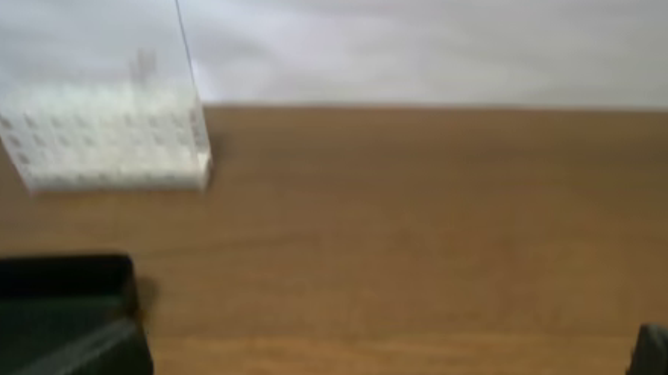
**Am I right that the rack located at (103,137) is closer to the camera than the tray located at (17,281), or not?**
No.

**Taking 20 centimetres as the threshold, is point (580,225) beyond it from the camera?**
Yes.

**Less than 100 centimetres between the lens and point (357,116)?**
Yes.

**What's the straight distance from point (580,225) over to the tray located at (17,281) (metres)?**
0.491 metres.

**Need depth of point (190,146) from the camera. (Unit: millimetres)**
514 millimetres.

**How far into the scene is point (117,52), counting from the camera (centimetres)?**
65.6 centimetres.

